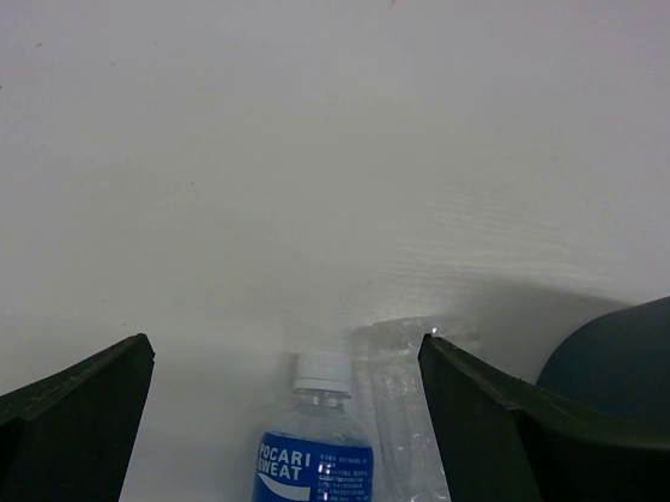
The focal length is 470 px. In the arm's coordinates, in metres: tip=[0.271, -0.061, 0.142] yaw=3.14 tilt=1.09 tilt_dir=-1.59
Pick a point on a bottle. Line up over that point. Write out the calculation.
Bottle: pixel (313, 488)
Going straight down, the gripper lands at: (290, 367)
Gap right in the picture ≈ 0.011 m
Gap up in the picture ≈ -0.059 m
Picture right, in the arm's axes = (cos(yaw), sin(yaw)) = (cos(3.14), sin(3.14)) = (-1.000, 0.002)
Picture up, in the arm's axes = (-sin(yaw), cos(yaw)) = (-0.002, -1.000)
Move = gap right * picture right + gap up * picture up = 0.011 * (-1.000, 0.002) + (-0.059) * (-0.002, -1.000) = (-0.011, 0.059) m
Goal = tip + move = (0.271, -0.061) + (-0.011, 0.059) = (0.260, -0.002) m
Length of the move = sqrt((-0.011)^2 + 0.059^2) = 0.060 m
Lined up already (within 0.02 m)? 0.060 >= 0.02, so no
